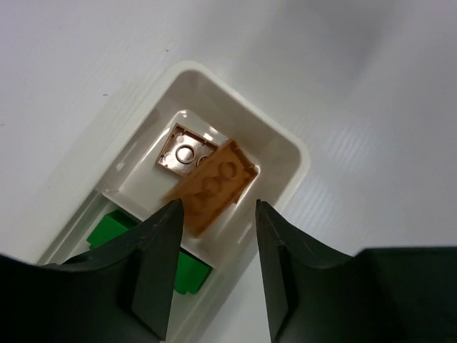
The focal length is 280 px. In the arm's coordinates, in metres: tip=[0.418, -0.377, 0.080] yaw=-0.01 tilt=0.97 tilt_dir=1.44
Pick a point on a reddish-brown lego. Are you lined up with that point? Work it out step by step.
Reddish-brown lego: at (216, 184)
Where the gripper would land if lowered vertically: (213, 205)
Gap right in the picture ≈ 0.002 m
Gap up in the picture ≈ 0.013 m
Picture right, in the arm's axes = (cos(yaw), sin(yaw)) = (cos(-0.01), sin(-0.01)) = (1.000, -0.010)
Picture up, in the arm's axes = (-sin(yaw), cos(yaw)) = (0.010, 1.000)
Move = gap right × picture right + gap up × picture up = 0.002 × (1.000, -0.010) + 0.013 × (0.010, 1.000) = (0.002, 0.013) m
Goal = tip + move = (0.418, -0.377) + (0.002, 0.013) = (0.420, -0.364) m
Distance to move = √(0.002² + 0.013²) = 0.013 m
Lined up (within 0.02 m)? 0.013 < 0.02, so yes
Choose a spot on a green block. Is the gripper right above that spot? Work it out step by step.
Green block: at (115, 223)
Where the gripper would land if lowered vertically: (213, 205)
Gap right in the picture ≈ -0.058 m
Gap up in the picture ≈ -0.010 m
Picture right, in the arm's axes = (cos(yaw), sin(yaw)) = (cos(-0.01), sin(-0.01)) = (1.000, -0.010)
Picture up, in the arm's axes = (-sin(yaw), cos(yaw)) = (0.010, 1.000)
Move = gap right × picture right + gap up × picture up = -0.058 × (1.000, -0.010) + (-0.010) × (0.010, 1.000) = (-0.058, -0.009) m
Goal = tip + move = (0.418, -0.377) + (-0.058, -0.009) = (0.360, -0.386) m
Distance to move = √((-0.058)² + (-0.009)²) = 0.059 m
Lined up (within 0.02 m)? 0.059 ≥ 0.02, so no
